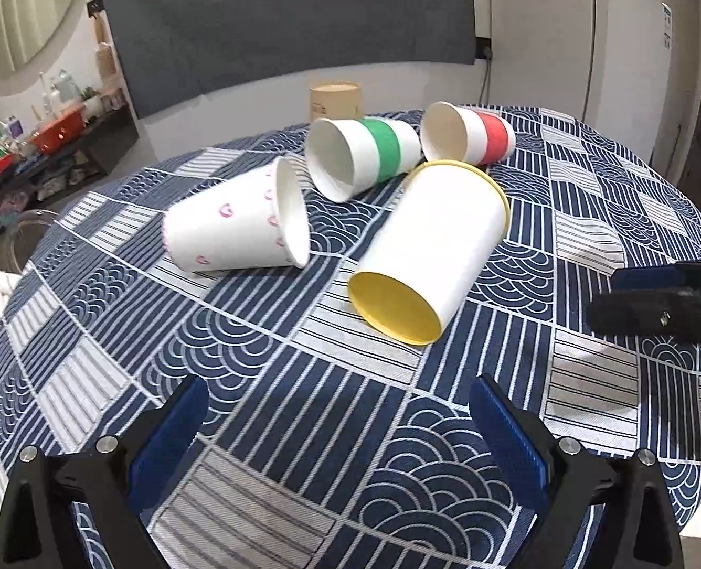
How far does the camera sit from the tablecloth at (286,417)? Measure in cm.
=> about 14.8cm
Point to a yellow-rimmed cup, then give the depth in cm.
=> (435,249), 14.5cm
